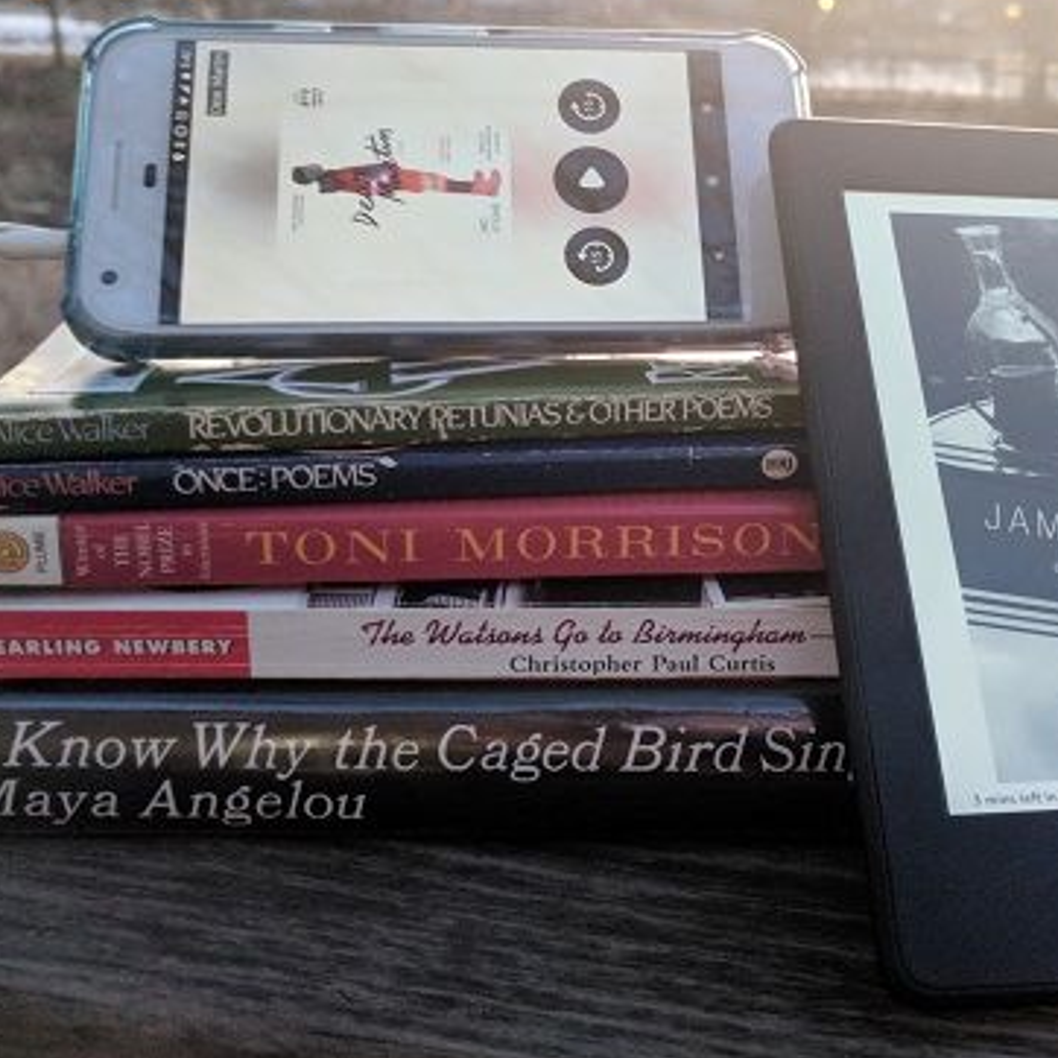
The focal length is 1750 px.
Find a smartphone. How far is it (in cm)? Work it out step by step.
Location: (422, 185)
Opposite edges: (77, 197), (767, 179)
Size in pixels = sqrt((767 - 77)**2 + (197 - 179)**2) = 690 px
Actual size ~ 15.0 cm
Distance from the camera = focal length * actual size / size in pixels = 1750 * 15.0 / 690 = 38.0 cm
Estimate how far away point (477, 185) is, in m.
0.382
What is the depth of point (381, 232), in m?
0.374
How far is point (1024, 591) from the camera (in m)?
0.324
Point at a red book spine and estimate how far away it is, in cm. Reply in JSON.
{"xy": [401, 545], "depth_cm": 33.4}
